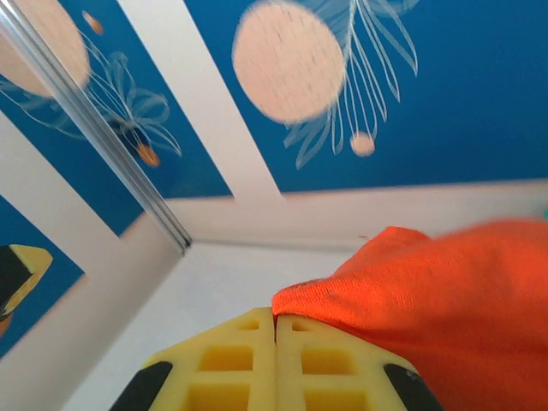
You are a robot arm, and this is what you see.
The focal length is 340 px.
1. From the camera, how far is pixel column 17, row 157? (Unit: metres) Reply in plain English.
The range from the camera to pixel column 17, row 157 is 0.651 meters.
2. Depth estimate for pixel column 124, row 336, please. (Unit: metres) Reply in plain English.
In this image, the depth of pixel column 124, row 336 is roughly 0.725 meters.
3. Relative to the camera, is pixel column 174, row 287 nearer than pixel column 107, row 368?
No
